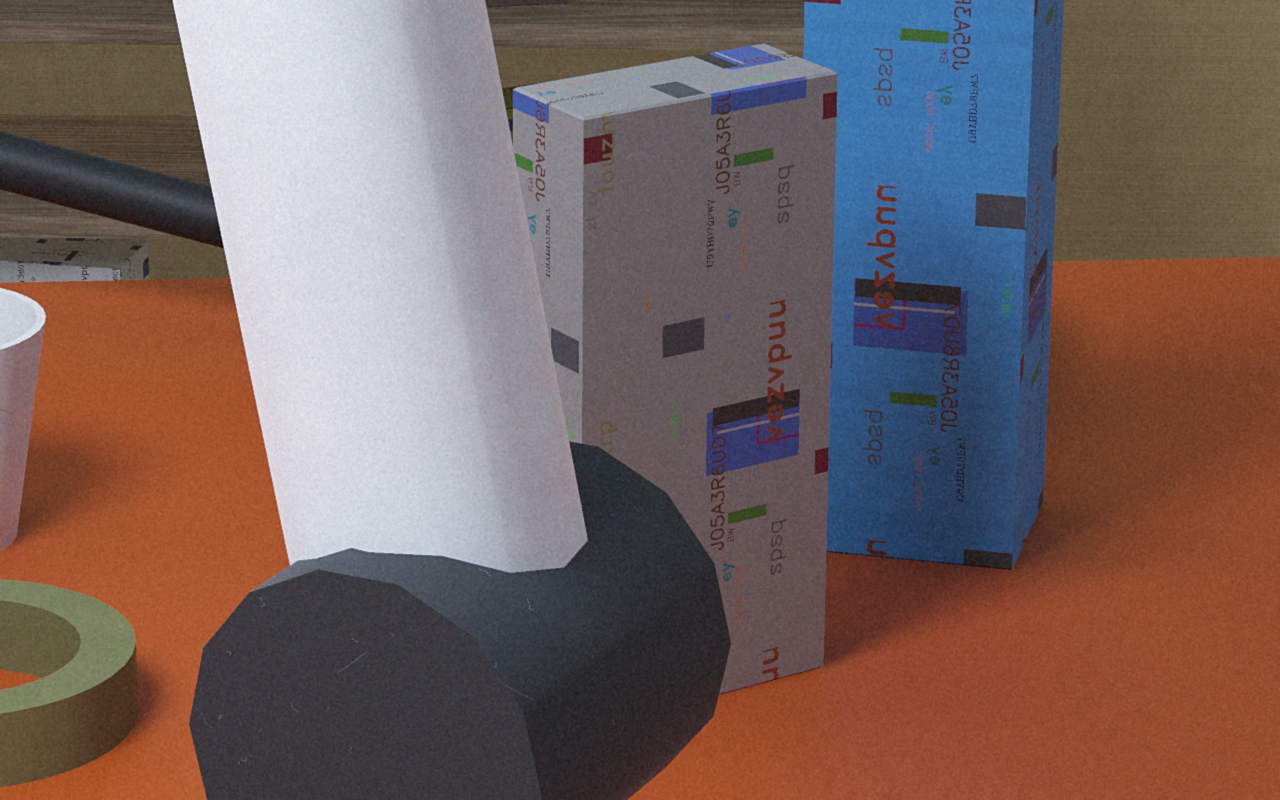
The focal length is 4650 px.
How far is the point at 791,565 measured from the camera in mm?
1461

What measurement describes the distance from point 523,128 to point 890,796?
0.749 feet

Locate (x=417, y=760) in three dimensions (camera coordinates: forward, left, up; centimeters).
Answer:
(101.5, 4.9, -7.9)

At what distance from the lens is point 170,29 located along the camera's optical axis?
311.6 centimetres

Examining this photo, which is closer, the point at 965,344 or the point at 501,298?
the point at 501,298

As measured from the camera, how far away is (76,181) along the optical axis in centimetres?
176.3

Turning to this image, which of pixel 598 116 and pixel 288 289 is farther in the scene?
pixel 598 116

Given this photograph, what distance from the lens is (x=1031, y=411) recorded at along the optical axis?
1571mm

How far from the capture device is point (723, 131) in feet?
4.58

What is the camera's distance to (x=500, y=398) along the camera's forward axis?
3.345ft

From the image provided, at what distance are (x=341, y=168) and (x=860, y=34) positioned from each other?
535 mm

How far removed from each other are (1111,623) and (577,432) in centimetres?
21.8

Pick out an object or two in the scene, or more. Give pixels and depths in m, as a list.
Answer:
- box [700, 310]: 1.410 m

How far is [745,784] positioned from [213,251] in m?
2.84

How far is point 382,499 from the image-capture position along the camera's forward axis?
101.7 cm

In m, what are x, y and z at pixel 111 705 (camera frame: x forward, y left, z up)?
(1.412, 0.161, -0.093)

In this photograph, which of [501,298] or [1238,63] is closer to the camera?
[501,298]

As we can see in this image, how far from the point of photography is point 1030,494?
1587mm
